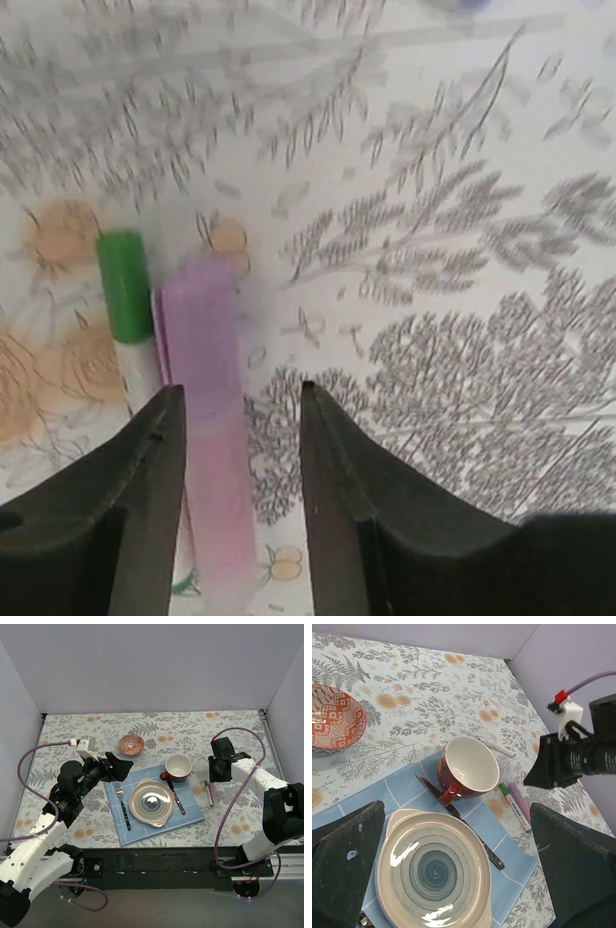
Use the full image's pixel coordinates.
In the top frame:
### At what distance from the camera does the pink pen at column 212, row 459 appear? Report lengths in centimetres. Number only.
19.5

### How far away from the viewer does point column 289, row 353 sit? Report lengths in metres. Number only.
0.199

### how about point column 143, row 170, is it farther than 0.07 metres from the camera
yes

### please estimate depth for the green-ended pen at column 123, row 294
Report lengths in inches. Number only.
6.9

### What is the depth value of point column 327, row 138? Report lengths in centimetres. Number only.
17.7

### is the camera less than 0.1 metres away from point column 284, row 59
no

